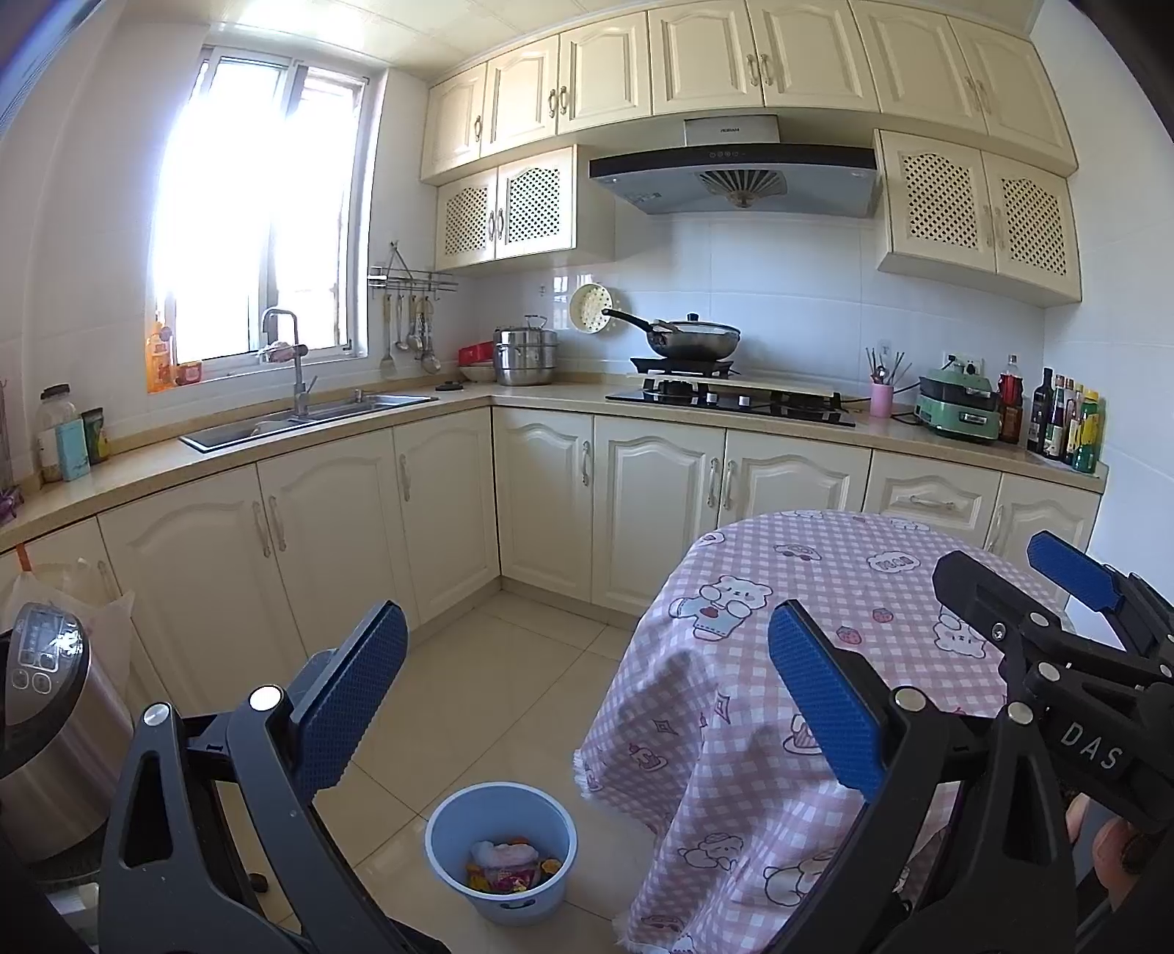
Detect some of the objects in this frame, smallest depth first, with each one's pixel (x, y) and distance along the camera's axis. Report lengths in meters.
- pink checkered tablecloth: [696, 736]; 0.401 m
- blue plastic bucket: [495, 812]; 0.651 m
- green electric cooker: [954, 400]; 0.930 m
- black range hood: [814, 179]; 1.016 m
- silver faucet: [269, 318]; 1.140 m
- black gas stove: [710, 386]; 1.344 m
- stainless steel pot: [693, 339]; 1.361 m
- stainless steel pot: [526, 355]; 1.773 m

